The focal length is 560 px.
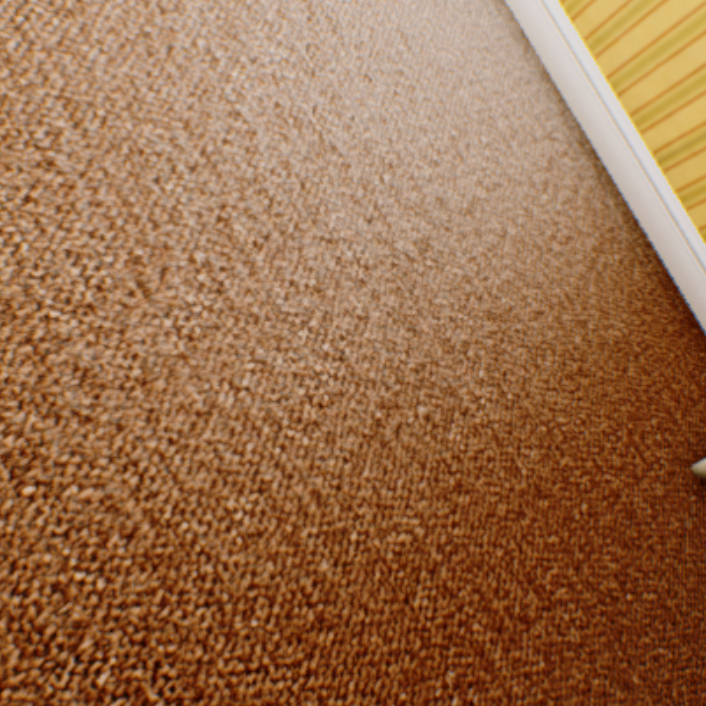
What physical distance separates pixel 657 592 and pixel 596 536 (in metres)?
0.28

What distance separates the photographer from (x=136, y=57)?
129cm

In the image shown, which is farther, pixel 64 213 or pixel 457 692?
pixel 457 692

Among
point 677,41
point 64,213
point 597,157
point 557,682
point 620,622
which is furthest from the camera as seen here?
point 597,157

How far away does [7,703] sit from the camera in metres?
0.91

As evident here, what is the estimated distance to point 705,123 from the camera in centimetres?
186

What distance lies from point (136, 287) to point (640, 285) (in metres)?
1.75

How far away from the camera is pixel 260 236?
4.39ft

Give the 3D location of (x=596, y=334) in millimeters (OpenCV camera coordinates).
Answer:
(801, -66, 1861)

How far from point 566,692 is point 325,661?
676mm

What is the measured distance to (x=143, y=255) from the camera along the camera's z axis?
46.7 inches

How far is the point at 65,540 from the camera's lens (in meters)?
1.00

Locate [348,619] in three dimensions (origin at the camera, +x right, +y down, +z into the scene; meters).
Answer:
(-0.01, 0.56, 1.21)

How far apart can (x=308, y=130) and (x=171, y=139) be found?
15.0 inches

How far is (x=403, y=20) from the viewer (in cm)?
180

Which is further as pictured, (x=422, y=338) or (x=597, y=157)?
(x=597, y=157)

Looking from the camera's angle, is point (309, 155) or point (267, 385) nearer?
point (267, 385)

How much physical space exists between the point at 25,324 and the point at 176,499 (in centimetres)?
44

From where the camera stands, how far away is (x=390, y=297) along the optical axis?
1.48 m

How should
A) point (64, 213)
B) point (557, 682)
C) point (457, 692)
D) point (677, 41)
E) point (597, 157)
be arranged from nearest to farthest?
point (64, 213) → point (457, 692) → point (557, 682) → point (677, 41) → point (597, 157)

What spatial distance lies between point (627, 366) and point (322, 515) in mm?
1227

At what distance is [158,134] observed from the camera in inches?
50.1

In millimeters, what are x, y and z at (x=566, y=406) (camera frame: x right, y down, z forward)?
(639, 155, 1703)
